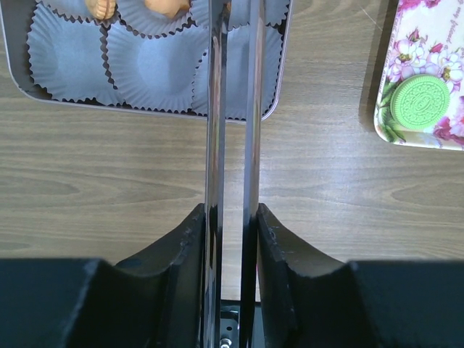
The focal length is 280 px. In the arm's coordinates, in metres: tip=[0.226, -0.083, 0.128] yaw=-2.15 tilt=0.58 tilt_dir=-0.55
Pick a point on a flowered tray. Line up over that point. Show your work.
Flowered tray: at (428, 34)
Going straight down, the gripper lands at: (235, 156)
Gap right in the picture ≈ 0.153 m
Gap up in the picture ≈ 0.100 m
Picture right, in the arm's axes = (cos(yaw), sin(yaw)) = (cos(-2.15), sin(-2.15)) = (-0.547, -0.837)
Picture up, in the arm's axes = (-sin(yaw), cos(yaw)) = (0.837, -0.547)
Move = gap right × picture right + gap up × picture up = 0.153 × (-0.547, -0.837) + 0.100 × (0.837, -0.547) = (0.000, -0.183) m
New position = tip + move = (0.226, -0.083) + (0.000, -0.183) = (0.226, -0.266) m
Distance to move = √(0.000² + (-0.183)²) = 0.183 m
Already lined up (within 0.02 m)? 0.183 ≥ 0.02, so no
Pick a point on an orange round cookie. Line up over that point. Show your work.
Orange round cookie: at (102, 12)
Going straight down, the gripper lands at: (235, 156)
Gap right in the picture ≈ -0.092 m
Gap up in the picture ≈ 0.114 m
Picture right, in the arm's axes = (cos(yaw), sin(yaw)) = (cos(-2.15), sin(-2.15)) = (-0.547, -0.837)
Picture up, in the arm's axes = (-sin(yaw), cos(yaw)) = (0.837, -0.547)
Move = gap right × picture right + gap up × picture up = -0.092 × (-0.547, -0.837) + 0.114 × (0.837, -0.547) = (0.146, 0.015) m
New position = tip + move = (0.226, -0.083) + (0.146, 0.015) = (0.372, -0.068) m
Distance to move = √(0.146² + 0.015²) = 0.147 m
Already lined up (within 0.02 m)? 0.147 ≥ 0.02, so no
